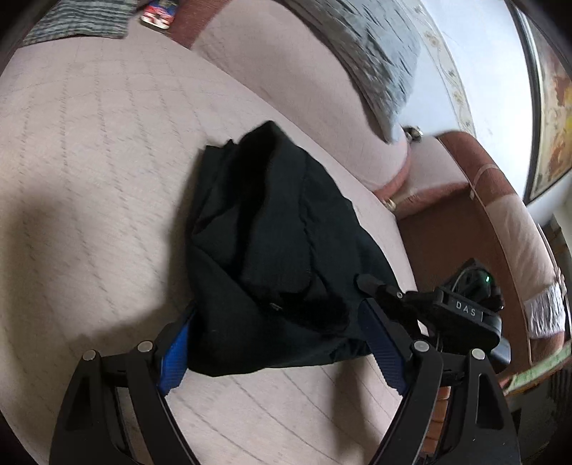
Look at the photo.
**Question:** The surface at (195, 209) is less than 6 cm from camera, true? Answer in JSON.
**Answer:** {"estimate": false}

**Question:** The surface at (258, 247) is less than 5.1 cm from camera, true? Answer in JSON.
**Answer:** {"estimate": false}

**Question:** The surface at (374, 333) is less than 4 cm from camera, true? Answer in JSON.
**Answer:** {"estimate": false}

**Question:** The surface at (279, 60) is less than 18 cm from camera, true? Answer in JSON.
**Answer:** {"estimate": false}

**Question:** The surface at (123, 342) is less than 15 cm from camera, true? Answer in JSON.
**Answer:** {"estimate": true}

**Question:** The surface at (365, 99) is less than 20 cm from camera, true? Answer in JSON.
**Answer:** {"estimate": false}

